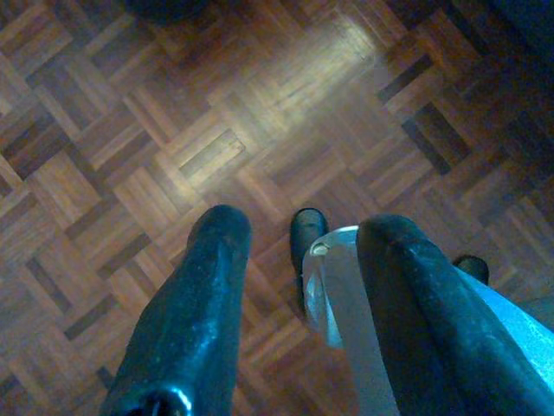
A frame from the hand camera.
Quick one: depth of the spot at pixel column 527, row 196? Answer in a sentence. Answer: Along the camera's viewing axis, the spot at pixel column 527, row 196 is 64.2 centimeters out.
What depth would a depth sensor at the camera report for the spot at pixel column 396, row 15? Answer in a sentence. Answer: The spot at pixel column 396, row 15 sits 64.5 centimeters from the camera.
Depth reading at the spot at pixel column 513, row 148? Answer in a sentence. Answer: The camera is separated from the spot at pixel column 513, row 148 by 64.2 centimeters.
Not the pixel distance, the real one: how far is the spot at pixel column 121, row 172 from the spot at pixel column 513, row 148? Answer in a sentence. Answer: A string stretched from the spot at pixel column 121, row 172 to the spot at pixel column 513, row 148 would measure 74.6 centimeters.
